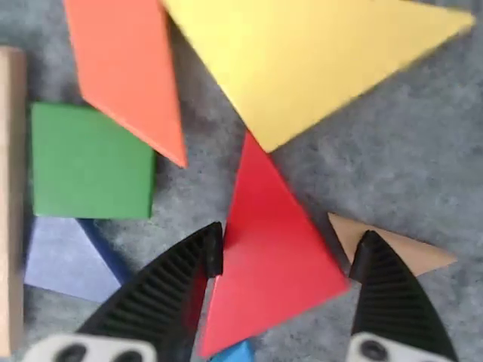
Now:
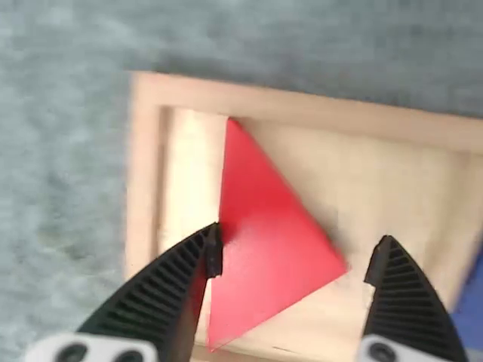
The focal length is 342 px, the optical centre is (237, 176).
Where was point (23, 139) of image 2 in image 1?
out of view
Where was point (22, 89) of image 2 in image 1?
out of view
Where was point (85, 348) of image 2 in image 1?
on the gripper
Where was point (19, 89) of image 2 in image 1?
out of view
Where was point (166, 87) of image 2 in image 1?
out of view
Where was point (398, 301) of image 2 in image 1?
on the gripper
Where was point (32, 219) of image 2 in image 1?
out of view
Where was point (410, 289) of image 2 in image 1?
on the gripper
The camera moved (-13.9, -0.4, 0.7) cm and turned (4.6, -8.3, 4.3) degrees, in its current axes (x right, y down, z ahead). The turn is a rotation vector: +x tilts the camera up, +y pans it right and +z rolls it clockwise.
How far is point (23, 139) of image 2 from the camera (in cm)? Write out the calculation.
In image 1: out of view, so can't triangulate
Depth by eye: about 14.5 cm
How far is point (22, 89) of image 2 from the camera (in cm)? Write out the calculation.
In image 1: out of view, so can't triangulate
Depth by eye: about 13.8 cm
